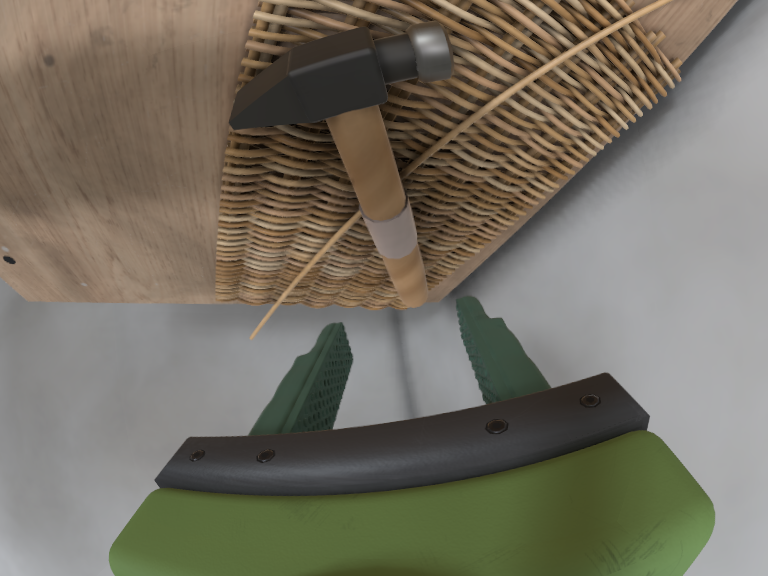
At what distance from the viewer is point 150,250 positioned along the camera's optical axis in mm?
273

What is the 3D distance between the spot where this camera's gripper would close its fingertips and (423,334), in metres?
0.416

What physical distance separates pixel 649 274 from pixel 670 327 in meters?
0.045

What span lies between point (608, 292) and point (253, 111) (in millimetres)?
290

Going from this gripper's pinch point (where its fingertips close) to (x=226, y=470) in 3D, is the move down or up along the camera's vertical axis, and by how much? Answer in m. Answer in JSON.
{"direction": "down", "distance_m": 0.018}

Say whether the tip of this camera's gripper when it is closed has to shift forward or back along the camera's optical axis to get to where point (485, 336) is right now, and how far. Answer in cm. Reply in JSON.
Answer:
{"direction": "back", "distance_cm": 5.9}

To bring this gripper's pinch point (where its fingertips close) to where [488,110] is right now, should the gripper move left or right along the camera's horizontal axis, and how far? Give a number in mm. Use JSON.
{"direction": "right", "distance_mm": 50}

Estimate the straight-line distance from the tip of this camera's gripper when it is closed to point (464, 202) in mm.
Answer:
142

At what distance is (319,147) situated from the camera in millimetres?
194

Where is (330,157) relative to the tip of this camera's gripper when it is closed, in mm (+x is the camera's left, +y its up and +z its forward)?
(44, 106, 23)

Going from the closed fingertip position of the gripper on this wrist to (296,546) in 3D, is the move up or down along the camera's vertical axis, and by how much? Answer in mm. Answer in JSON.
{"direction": "down", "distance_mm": 18}

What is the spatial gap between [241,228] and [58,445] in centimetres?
58.3

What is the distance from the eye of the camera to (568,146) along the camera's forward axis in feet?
0.715

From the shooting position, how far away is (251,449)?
0.234 ft

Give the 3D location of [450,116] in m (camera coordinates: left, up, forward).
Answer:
(-0.040, 0.103, 0.187)

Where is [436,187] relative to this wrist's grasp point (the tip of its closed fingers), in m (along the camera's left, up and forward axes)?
(-0.029, 0.098, 0.063)

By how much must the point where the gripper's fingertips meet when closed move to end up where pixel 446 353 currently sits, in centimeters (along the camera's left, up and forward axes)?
(-8.6, -7.7, 33.3)

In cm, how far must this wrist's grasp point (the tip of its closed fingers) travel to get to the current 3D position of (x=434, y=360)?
38.8

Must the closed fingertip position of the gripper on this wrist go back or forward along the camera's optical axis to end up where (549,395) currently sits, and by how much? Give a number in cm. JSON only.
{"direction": "back", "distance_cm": 11.8}

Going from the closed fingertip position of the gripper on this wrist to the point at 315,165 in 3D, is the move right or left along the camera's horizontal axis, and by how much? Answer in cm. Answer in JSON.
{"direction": "left", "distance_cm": 5.4}
